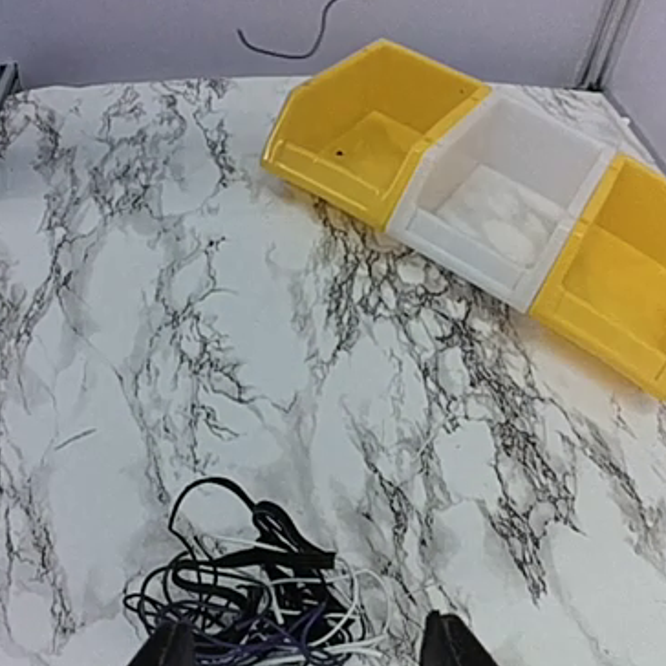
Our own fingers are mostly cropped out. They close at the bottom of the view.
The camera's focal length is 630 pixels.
Left of the end effector or right of it, where's the marble at [160, 317]?
=> Left, that's it.
fingertips to the marble at [160, 317], forward component along the gripper's pointing direction only in millimeters?
=> Something like 329 millimetres.
